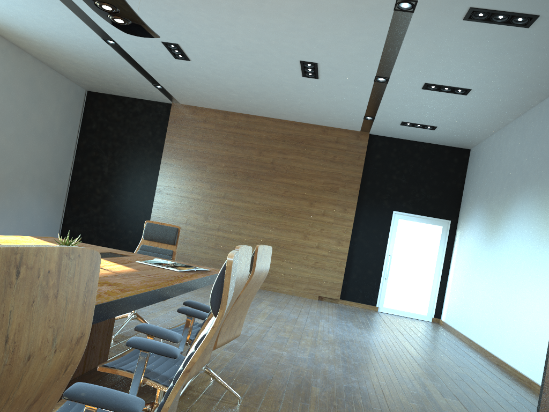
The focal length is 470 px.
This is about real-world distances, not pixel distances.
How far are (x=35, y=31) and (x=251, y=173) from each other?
4.75m

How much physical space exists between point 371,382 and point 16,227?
7934 millimetres

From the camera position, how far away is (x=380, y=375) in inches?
189

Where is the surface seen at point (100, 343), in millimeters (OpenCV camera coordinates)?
(-1293, 855, 3529)

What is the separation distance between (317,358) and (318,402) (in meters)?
1.39

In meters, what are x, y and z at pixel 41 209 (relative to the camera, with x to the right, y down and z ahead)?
(-4.97, -0.39, 10.13)

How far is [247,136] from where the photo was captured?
10426 mm

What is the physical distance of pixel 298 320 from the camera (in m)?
7.17

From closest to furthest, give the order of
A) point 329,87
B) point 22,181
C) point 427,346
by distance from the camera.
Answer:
1. point 427,346
2. point 329,87
3. point 22,181

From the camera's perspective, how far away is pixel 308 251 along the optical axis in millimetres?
10188

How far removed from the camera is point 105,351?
3.65 m

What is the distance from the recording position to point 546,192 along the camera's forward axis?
236 inches

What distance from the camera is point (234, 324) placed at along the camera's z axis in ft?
11.1

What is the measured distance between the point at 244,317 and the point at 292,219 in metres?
6.77

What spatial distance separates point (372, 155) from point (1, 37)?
7.30 meters

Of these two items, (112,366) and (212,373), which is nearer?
(112,366)

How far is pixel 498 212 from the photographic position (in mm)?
7590

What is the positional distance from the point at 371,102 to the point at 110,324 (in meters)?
6.05

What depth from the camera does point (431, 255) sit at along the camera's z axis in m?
10.0

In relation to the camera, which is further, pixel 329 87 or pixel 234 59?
pixel 329 87

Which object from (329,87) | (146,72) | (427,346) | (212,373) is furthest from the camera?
(146,72)

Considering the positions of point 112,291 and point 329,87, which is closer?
point 112,291

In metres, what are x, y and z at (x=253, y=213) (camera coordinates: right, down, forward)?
(-0.45, -0.32, 10.35)
